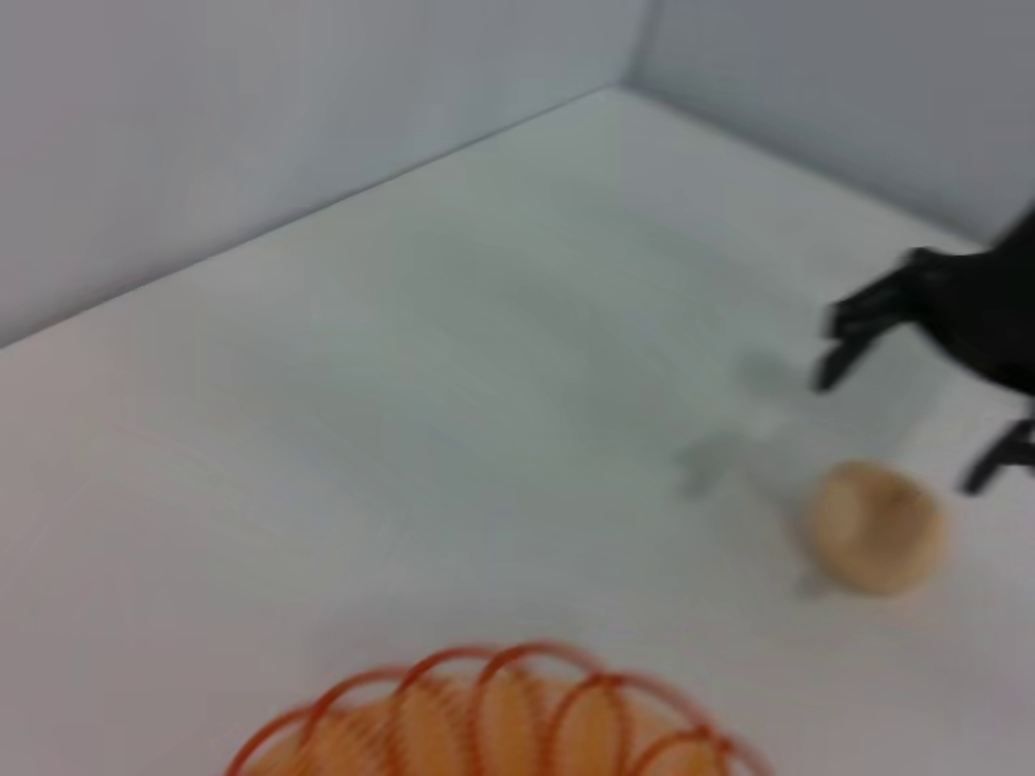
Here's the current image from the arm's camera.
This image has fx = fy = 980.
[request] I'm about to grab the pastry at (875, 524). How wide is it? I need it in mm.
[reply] 67
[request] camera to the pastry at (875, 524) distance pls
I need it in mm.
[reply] 471
